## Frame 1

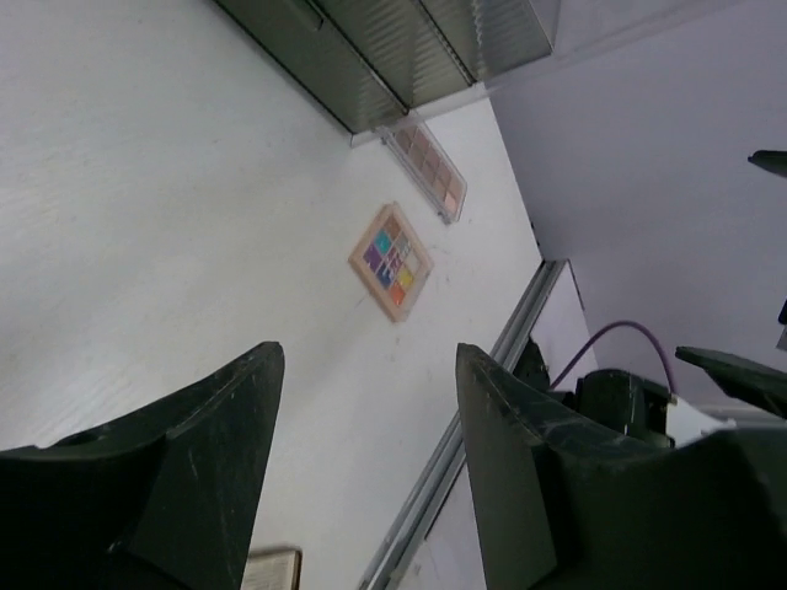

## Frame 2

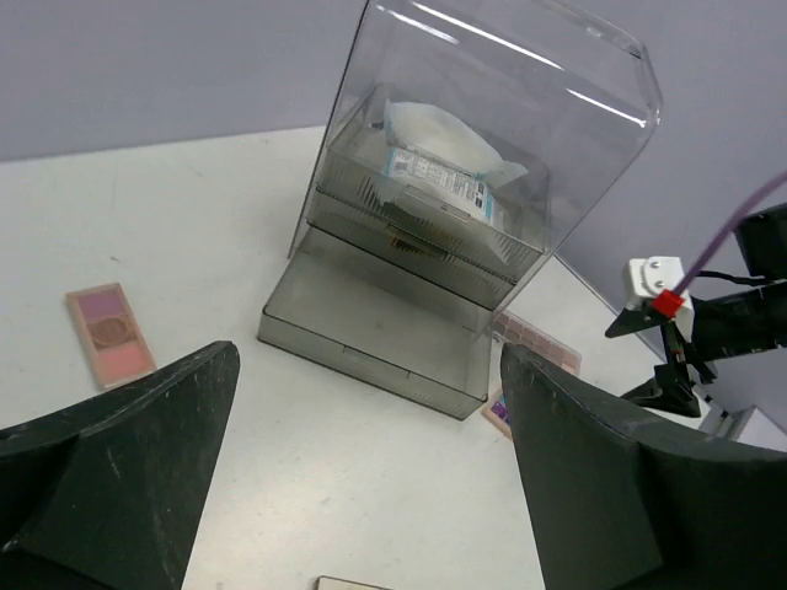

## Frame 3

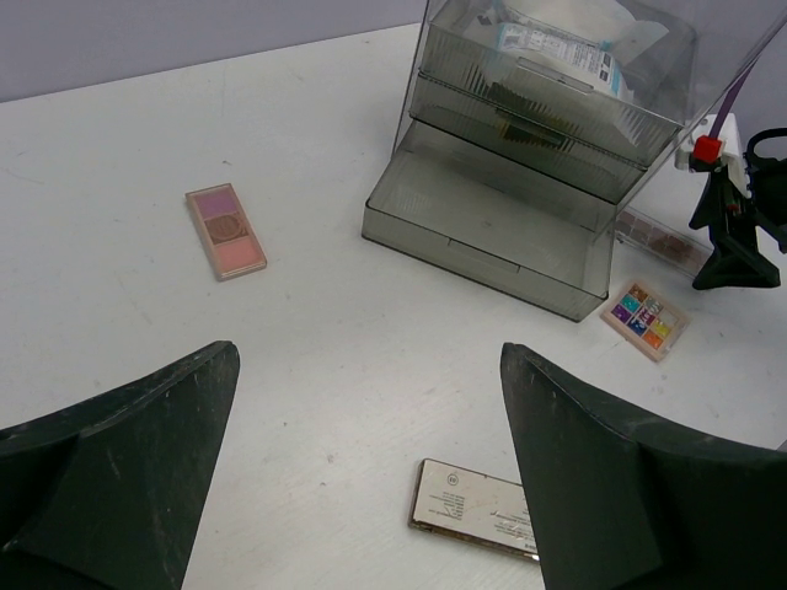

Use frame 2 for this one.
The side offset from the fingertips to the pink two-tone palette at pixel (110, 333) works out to 0.25 m left.
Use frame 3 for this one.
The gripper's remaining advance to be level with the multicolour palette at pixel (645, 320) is 0.21 m.
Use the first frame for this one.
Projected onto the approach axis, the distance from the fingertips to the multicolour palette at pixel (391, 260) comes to 0.19 m.
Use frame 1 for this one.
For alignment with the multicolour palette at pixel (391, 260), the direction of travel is right.
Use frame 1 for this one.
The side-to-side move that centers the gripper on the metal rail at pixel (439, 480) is 0.05 m right.
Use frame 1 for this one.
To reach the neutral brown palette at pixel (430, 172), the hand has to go right.
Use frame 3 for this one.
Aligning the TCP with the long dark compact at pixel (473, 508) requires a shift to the right.
